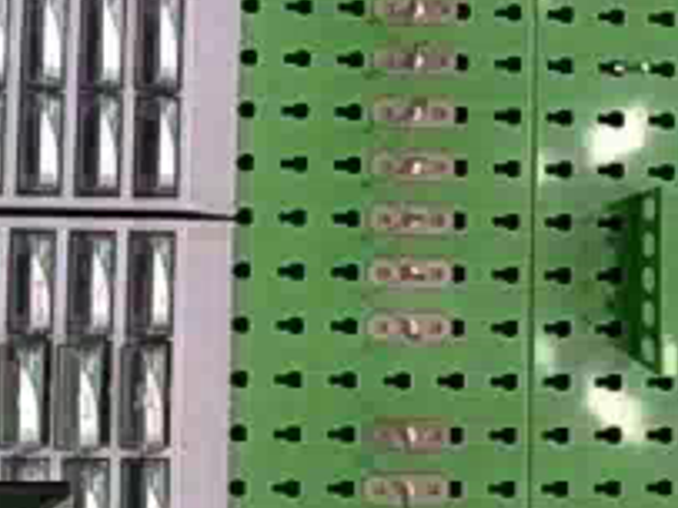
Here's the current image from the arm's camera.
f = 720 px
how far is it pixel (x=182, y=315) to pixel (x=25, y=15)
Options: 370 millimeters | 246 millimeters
246 millimeters
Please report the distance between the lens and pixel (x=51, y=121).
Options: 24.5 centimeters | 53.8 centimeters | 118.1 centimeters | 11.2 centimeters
53.8 centimeters
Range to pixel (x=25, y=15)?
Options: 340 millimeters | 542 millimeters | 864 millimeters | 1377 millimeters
542 millimeters
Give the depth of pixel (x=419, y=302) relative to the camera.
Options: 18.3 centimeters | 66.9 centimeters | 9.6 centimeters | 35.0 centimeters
66.9 centimeters
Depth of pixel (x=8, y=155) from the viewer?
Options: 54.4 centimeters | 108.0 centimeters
54.4 centimeters
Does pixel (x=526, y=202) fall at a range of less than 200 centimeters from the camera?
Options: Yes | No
Yes
